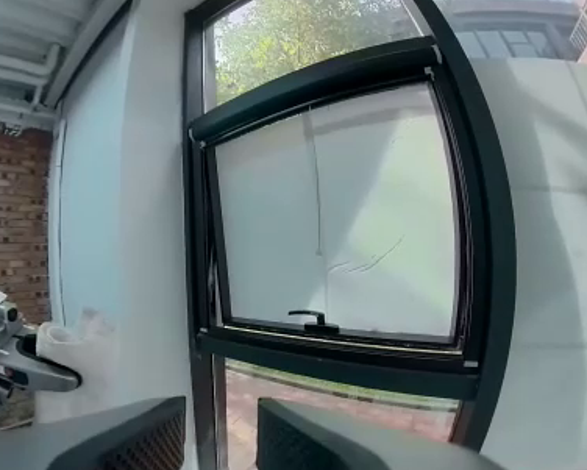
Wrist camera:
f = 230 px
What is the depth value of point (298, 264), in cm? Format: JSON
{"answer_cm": 76.9}
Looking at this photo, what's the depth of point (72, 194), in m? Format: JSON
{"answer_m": 0.840}
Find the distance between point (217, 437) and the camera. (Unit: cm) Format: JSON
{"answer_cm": 74.9}
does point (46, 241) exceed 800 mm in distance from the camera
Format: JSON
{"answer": true}
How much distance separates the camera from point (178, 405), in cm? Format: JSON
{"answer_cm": 7.8}
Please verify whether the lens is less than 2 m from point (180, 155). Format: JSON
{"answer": true}
